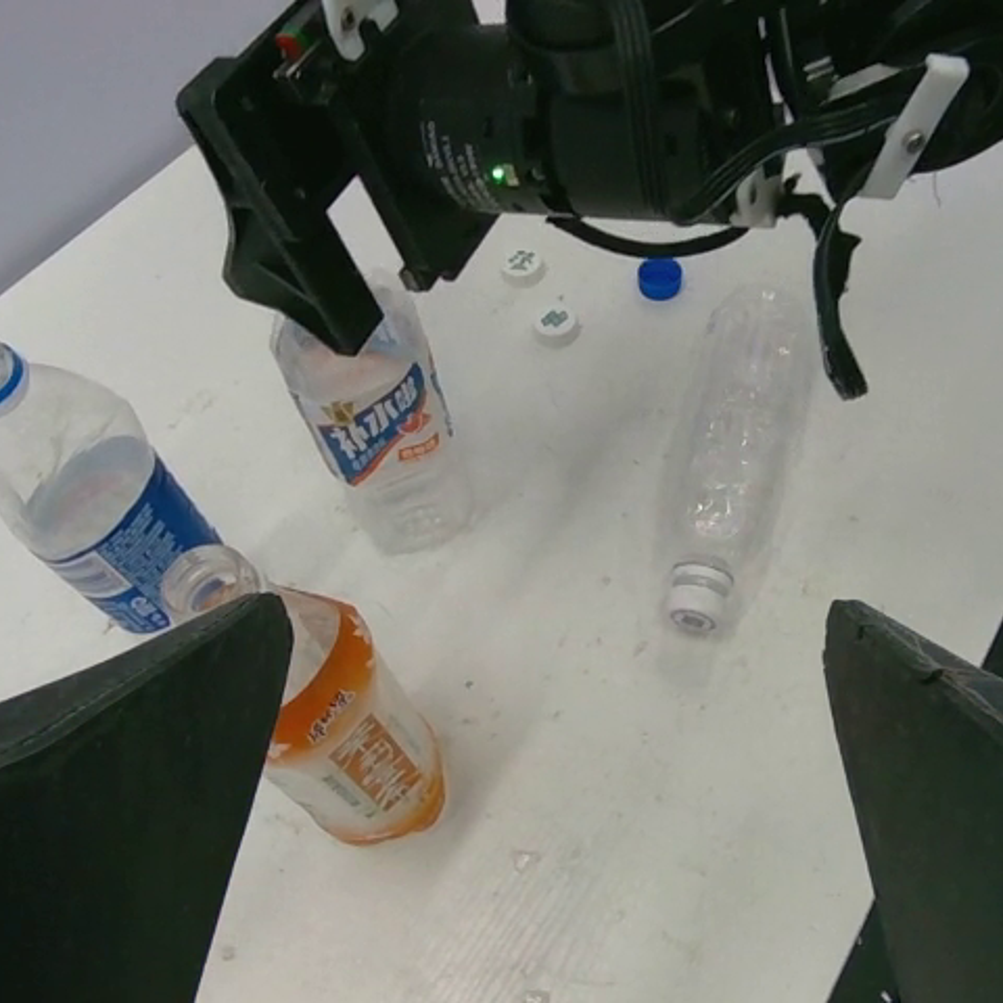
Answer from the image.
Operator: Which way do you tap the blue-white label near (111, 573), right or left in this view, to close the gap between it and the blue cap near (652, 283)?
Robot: right
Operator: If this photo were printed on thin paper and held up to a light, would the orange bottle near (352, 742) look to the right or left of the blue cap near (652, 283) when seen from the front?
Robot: left
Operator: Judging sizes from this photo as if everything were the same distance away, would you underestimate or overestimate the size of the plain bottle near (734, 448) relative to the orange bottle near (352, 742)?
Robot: underestimate
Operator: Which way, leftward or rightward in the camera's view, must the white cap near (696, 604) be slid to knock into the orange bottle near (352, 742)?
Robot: leftward
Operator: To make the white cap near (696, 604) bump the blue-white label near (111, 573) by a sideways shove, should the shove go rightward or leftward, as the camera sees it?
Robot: leftward
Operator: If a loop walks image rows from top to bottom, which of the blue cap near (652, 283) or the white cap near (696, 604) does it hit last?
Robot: the white cap
